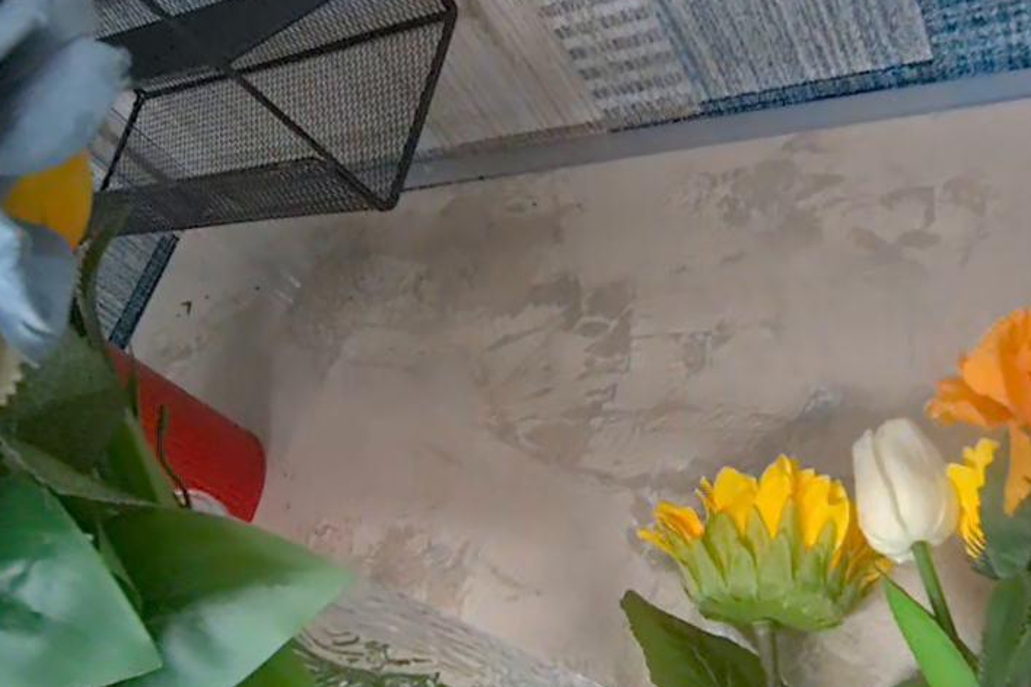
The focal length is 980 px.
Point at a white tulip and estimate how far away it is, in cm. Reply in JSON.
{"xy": [909, 512], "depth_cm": 32.6}
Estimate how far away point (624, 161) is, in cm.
55.5
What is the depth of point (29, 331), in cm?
15.2
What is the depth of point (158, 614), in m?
0.216
